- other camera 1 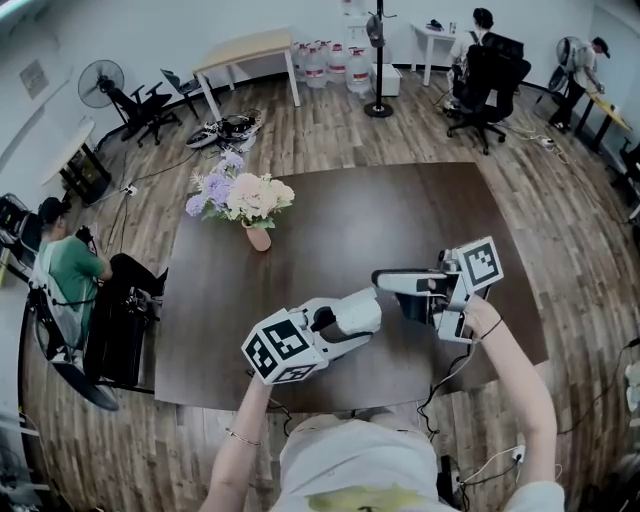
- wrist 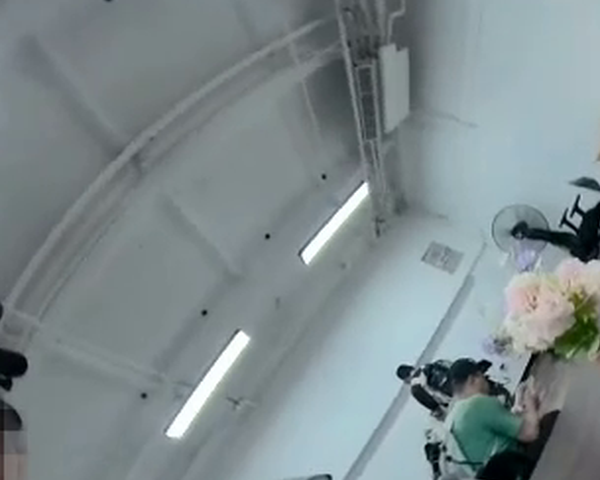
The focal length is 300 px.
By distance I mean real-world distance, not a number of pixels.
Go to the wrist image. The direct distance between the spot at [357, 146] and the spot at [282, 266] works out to 1.76 m.
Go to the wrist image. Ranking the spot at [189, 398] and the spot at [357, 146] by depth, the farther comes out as the spot at [357, 146].
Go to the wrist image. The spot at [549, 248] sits 3.02 m from the camera.
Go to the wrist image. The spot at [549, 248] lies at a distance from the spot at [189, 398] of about 4.45 m.
